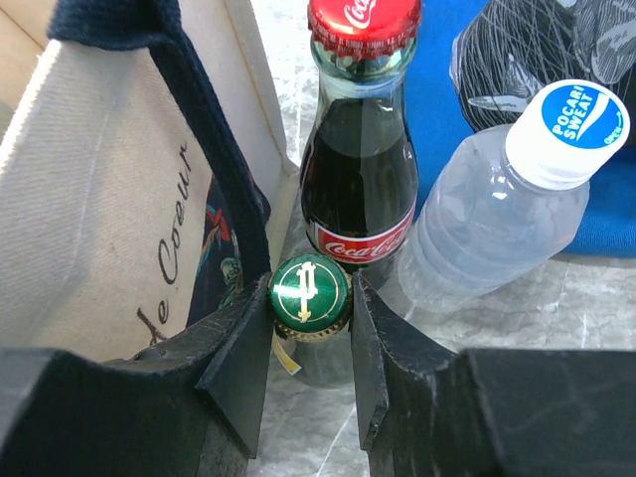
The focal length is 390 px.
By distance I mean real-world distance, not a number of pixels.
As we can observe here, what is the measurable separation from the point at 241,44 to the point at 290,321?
0.14 meters

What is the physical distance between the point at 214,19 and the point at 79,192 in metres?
0.11

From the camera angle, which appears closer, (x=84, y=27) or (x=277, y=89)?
(x=84, y=27)

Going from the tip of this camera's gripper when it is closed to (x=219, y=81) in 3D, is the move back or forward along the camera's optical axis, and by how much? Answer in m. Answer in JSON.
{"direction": "forward", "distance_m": 0.029}

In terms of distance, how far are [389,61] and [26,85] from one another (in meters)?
0.23

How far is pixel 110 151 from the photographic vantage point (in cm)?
9.2

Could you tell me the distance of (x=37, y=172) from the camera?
7.2 centimetres

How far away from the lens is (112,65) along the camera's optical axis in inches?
3.43

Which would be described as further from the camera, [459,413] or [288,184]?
[288,184]

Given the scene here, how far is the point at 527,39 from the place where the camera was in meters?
0.17

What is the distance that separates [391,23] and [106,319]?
0.10m

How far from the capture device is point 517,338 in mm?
296

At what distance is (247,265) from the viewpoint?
0.17 meters

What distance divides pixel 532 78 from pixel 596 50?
0.087 feet

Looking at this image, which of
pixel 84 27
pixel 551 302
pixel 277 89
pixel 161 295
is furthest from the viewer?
pixel 277 89

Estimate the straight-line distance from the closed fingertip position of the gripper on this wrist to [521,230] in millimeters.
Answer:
87

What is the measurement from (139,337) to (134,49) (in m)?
0.08

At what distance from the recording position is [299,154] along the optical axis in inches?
14.19

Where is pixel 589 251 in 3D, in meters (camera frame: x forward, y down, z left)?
(0.294, 0.012, -0.201)

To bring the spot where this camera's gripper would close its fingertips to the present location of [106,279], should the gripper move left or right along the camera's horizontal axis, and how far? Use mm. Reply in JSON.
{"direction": "left", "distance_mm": 49}

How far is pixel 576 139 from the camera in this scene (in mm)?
117

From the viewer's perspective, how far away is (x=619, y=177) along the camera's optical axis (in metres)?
0.29

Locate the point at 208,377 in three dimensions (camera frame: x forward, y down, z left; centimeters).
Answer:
(7.0, 2.5, 2.1)

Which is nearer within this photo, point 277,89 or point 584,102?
point 584,102

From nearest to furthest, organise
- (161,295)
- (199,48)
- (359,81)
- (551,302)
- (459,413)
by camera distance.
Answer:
(459,413)
(359,81)
(161,295)
(199,48)
(551,302)

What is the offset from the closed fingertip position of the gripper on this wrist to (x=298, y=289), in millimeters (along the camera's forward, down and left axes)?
(-22, -1, 3)

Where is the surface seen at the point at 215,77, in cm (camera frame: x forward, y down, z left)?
(17.2, -7.1, 4.9)
